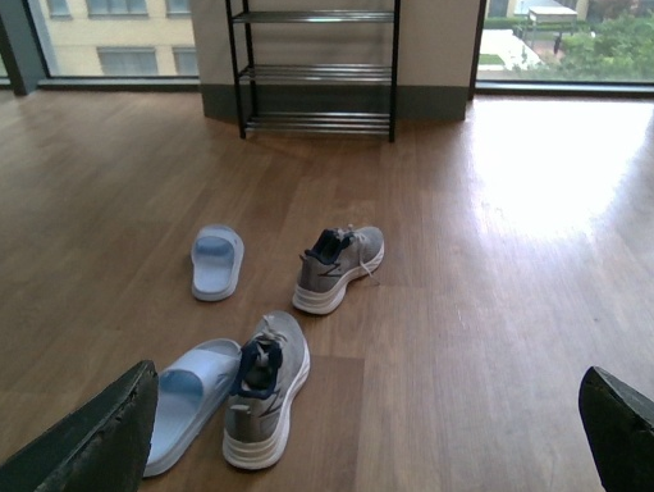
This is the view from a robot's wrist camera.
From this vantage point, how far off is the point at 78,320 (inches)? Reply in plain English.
Estimated at 35.8 inches.
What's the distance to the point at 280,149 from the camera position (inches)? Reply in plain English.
Approximately 63.8 inches.
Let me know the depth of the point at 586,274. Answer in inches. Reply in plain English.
Maybe 39.3 inches.
